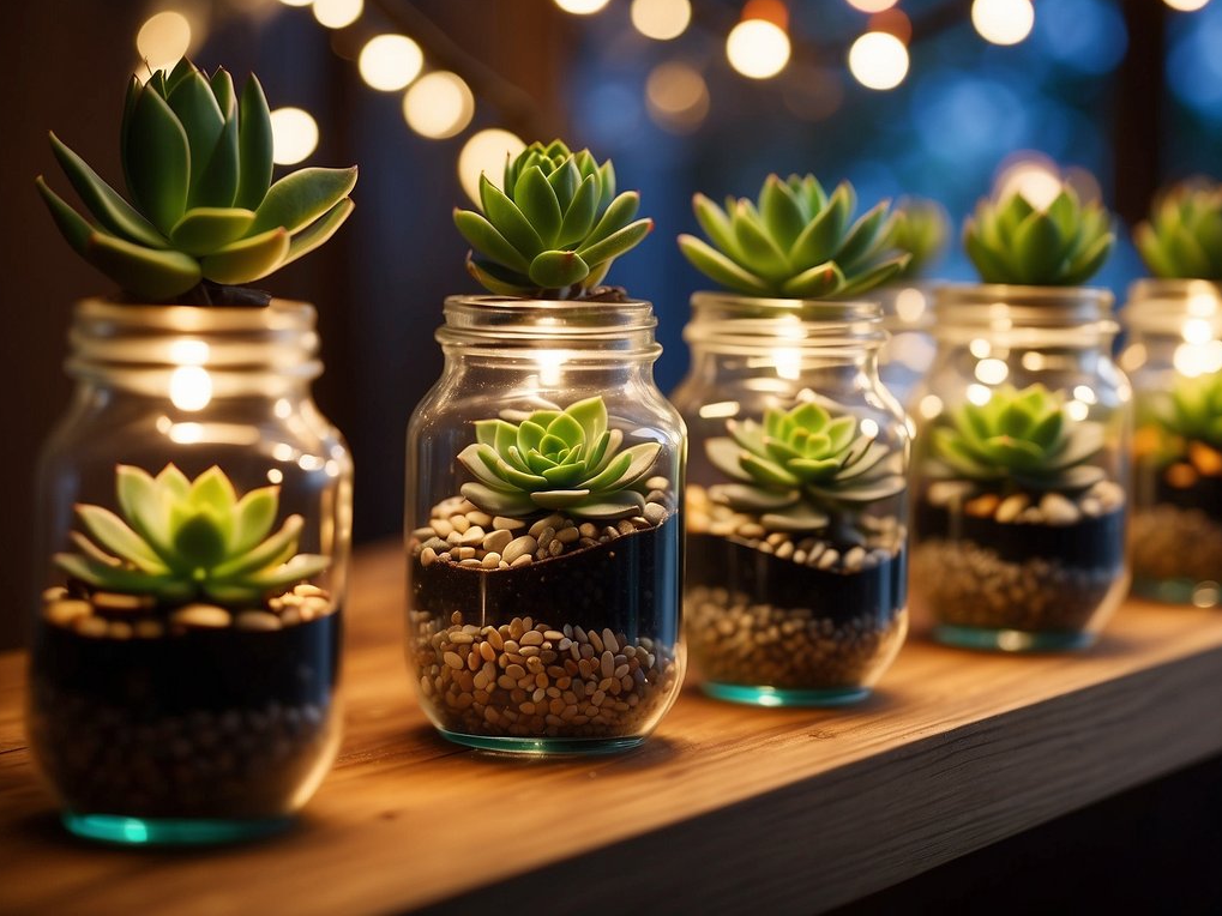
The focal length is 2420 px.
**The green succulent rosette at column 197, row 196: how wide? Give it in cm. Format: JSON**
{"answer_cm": 8.3}

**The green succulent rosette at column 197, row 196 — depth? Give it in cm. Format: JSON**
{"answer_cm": 65.0}

